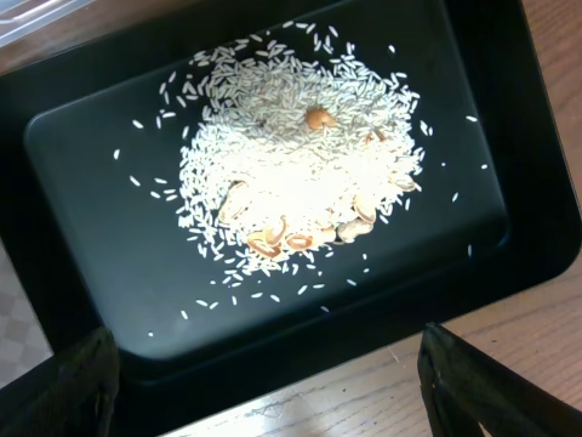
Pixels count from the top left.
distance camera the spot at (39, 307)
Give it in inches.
I'd say 7.0 inches.
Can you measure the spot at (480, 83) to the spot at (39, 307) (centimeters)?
I'd say 26.2 centimeters.
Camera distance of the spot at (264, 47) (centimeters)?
It's roughly 21.7 centimeters from the lens.
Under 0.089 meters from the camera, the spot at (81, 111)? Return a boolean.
False
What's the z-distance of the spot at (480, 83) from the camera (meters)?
About 0.231 meters from the camera.
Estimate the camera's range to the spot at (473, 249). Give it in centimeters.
Maybe 24.8 centimeters.
